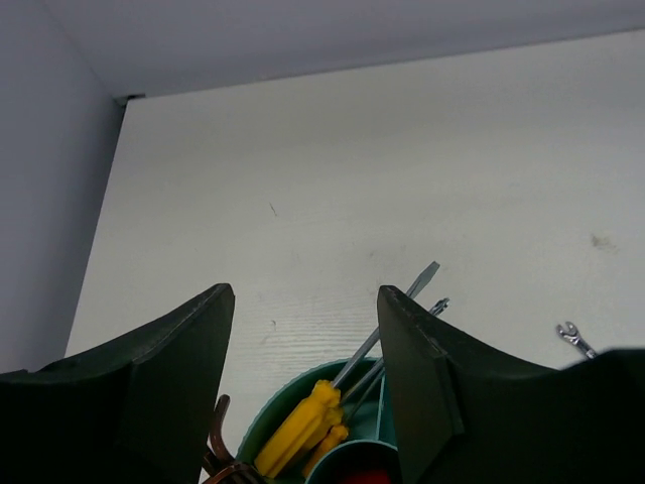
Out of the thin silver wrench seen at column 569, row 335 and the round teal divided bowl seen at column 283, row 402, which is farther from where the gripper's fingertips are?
thin silver wrench

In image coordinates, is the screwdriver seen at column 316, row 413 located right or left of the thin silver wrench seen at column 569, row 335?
left

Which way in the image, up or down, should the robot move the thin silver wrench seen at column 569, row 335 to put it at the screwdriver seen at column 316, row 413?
down

